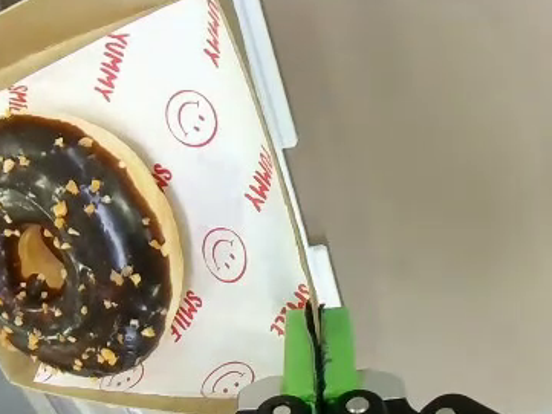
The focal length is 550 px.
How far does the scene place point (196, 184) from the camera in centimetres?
16.6

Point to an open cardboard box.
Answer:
(74,40)

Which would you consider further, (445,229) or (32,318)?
(445,229)

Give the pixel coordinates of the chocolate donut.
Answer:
(63, 246)

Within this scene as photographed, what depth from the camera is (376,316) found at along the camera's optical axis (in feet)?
1.837

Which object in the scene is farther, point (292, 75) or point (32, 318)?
point (292, 75)

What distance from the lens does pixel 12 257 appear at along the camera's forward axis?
160mm

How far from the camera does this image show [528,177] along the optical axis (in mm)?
498

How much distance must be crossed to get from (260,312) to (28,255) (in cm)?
7.6

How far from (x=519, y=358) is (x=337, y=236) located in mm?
277

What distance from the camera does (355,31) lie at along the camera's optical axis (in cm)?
44.1

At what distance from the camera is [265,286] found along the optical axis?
0.565ft

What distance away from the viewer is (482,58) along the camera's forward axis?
45.4cm

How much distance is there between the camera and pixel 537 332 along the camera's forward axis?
0.569 m

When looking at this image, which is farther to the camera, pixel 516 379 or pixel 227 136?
pixel 516 379

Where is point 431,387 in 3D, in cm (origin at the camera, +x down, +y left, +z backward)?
(20.9, -18.1, -60.4)

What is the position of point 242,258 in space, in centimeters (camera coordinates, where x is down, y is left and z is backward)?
(1.6, 1.0, -17.1)

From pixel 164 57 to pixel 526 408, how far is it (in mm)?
670

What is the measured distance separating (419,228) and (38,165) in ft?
1.396
